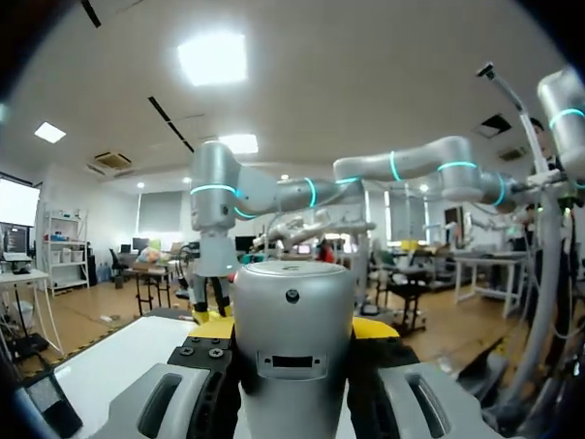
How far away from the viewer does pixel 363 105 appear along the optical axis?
2.138 meters

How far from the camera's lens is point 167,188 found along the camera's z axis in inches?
182.18

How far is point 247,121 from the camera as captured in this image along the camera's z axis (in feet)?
8.373

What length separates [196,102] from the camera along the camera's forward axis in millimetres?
1955

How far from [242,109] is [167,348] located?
8.410 ft

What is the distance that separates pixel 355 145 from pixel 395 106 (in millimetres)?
1254

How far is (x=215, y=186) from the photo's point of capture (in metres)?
0.382

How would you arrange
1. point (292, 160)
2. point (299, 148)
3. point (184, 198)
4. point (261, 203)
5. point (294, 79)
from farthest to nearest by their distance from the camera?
point (184, 198) > point (292, 160) > point (299, 148) > point (294, 79) > point (261, 203)

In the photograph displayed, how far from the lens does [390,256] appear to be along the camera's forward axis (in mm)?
2216

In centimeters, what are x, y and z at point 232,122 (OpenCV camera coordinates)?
(-82.2, -134.5, 253.3)

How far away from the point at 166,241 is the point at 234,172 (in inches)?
203.16

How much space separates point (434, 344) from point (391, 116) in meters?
2.750

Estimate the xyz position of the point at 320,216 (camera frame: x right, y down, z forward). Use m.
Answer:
(0.208, -0.022, 1.540)

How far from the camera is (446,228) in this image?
416.9 cm

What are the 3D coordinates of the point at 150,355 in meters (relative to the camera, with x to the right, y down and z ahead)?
(-0.326, 0.300, 0.304)

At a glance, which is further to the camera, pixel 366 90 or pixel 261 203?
pixel 366 90

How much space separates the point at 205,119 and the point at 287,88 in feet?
3.912

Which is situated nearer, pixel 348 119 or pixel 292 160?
pixel 348 119

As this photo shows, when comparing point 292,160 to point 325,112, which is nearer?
point 325,112

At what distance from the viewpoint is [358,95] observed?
1.971 meters

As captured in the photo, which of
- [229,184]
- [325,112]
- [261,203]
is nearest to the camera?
[229,184]

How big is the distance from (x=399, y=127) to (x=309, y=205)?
2.750m

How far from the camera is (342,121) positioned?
101.30 inches
